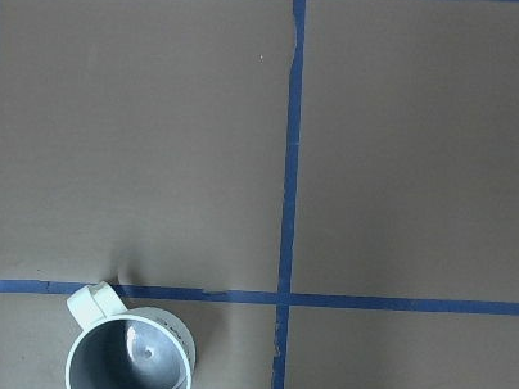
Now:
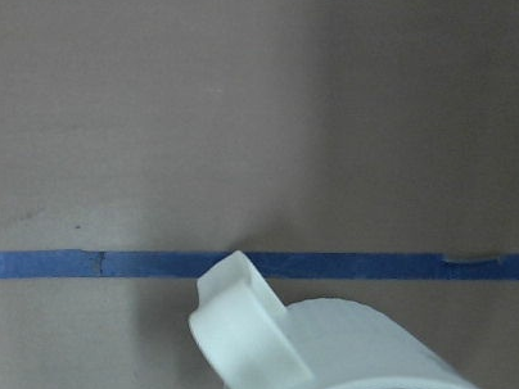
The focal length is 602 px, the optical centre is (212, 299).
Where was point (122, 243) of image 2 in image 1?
[58, 278]
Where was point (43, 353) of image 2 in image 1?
[18, 328]
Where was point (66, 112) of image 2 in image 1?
[36, 219]
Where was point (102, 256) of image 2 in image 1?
[48, 283]
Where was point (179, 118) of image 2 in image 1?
[85, 224]
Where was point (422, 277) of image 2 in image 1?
[193, 299]
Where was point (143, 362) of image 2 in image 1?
[64, 334]
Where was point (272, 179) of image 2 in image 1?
[126, 252]
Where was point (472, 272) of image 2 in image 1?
[216, 297]
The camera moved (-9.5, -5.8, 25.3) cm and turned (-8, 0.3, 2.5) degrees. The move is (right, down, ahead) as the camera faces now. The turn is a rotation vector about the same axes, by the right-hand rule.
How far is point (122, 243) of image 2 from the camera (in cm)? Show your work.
Match in image 1: (58, 278)
Lens distortion: small
Without the rotation = (58, 278) rotated by (8, -0.3, -2.5) degrees = (50, 200)
Shift in x = 50 - 122 = -72 px
Pixels from centre = 50 - 212 = -162 px
Depth = (focal length · move right - pixels from centre · move ahead) / shift = (602 · (-9.5) - (-162) · 25.3) / (-72) = (-5719 - (-4098.6)) / (-72) = -1620.4 / (-72) = 22.5 cm
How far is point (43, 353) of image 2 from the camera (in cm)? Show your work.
Match in image 1: (18, 328)
Lens distortion: small
Without the rotation = (18, 328) rotated by (8, -0.3, -2.5) degrees = (14, 252)
Shift in y = 252 - 353 = -101 px
Pixels from centre = 252 - 299 = -47 px
Depth = (focal length · move down - pixels from centre · move ahead) / shift = (602 · (-5.8) - (-47) · 25.3) / (-101) = (-3491.6 - (-1189.1)) / (-101) = -2302.5 / (-101) = 22.8 cm
